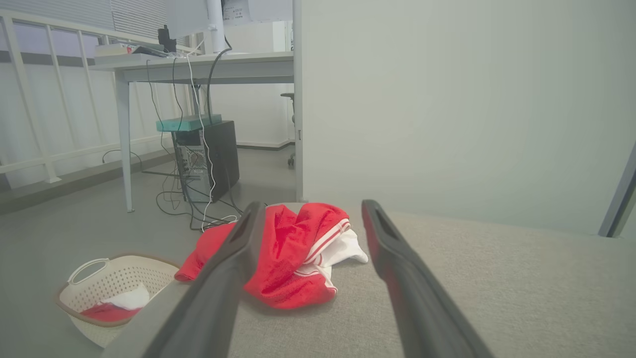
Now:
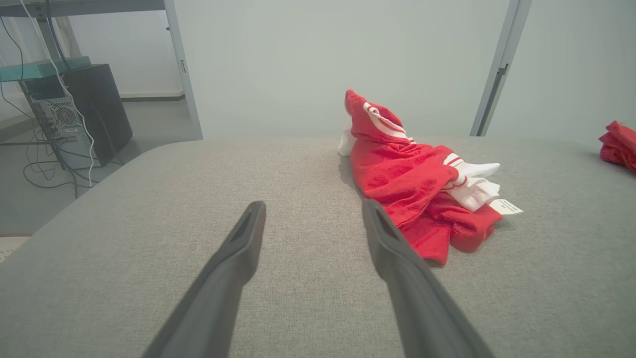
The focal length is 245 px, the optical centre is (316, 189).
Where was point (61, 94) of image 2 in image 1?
[198, 143]
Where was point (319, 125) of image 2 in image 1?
[415, 196]
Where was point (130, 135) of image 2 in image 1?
[237, 178]
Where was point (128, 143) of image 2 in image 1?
[235, 184]
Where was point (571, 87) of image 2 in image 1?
out of view
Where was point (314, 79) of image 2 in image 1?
[416, 153]
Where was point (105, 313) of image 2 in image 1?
out of view
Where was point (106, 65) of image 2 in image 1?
[232, 122]
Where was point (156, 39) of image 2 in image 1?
[269, 101]
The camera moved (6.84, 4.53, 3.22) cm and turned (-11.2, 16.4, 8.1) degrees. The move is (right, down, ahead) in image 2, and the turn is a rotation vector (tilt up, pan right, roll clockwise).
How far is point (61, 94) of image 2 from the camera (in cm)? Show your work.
Same point in image 1: (198, 143)
Lens distortion: too large to triangulate
Depth ≈ 101.5 cm
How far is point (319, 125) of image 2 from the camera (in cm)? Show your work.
Same point in image 1: (415, 196)
Lens distortion: small
Corrected for the turn = (415, 196) rotated by (11.2, -16.4, -8.1) degrees = (338, 140)
Parallax in x = 338 - 319 = 19 px
Pixels from centre = 338 - 316 = 22 px
Depth = (focal length * move right - pixels from centre * move ahead) / parallax = (245 * 6.84 - 22 * 3.22) / 19 = (1675.8 - 70.84) / 19 = 1604.96 / 19 = 84.5 cm
